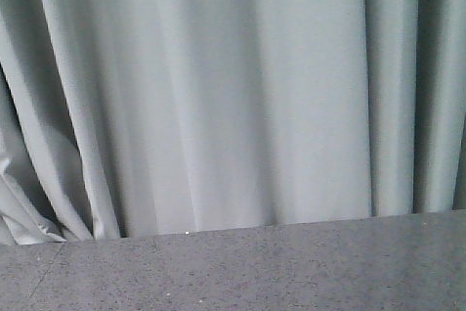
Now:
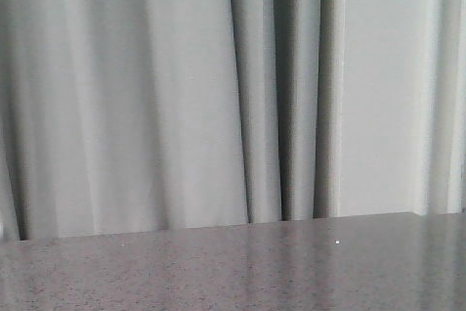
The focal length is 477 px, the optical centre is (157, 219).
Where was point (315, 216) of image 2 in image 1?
[455, 207]
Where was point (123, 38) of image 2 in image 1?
[224, 16]
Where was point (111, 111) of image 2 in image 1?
[211, 102]
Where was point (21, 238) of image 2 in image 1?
[122, 235]
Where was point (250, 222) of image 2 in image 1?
[374, 215]
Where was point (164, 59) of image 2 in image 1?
[274, 35]
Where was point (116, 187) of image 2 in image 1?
[219, 183]
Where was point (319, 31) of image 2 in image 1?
out of view
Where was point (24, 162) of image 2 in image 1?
[120, 159]
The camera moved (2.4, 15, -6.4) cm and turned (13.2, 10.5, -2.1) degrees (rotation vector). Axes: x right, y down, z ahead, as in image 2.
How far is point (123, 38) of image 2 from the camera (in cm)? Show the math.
Same point in image 1: (224, 16)
Lens distortion: small
Corrected for the turn = (224, 16) rotated by (-13.2, -10.5, 2.1) degrees = (139, 138)
Shift in y = 138 − 38 = 100 px
Pixels from centre = 138 − 219 = -81 px
Depth = (focal length × move down − pixels from centre × move ahead) ÷ shift = (477 × 15 − (-81) × (-6.4)) ÷ 100 = (7155 − 518.4) ÷ 100 = 6636.6 ÷ 100 = 66.4 cm
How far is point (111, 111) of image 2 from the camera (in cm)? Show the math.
Same point in image 1: (211, 102)
Lens distortion: small
Corrected for the turn = (211, 102) rotated by (-13.2, -10.5, 2.1) degrees = (125, 215)
Shift in y = 215 − 111 = 104 px
Pixels from centre = 215 − 219 = -4 px
Depth = (focal length × move down − pixels from centre × move ahead) ÷ shift = (477 × 15 − (-4) × (-6.4)) ÷ 104 = (7155 − 25.6) ÷ 104 = 7129.4 ÷ 104 = 68.6 cm
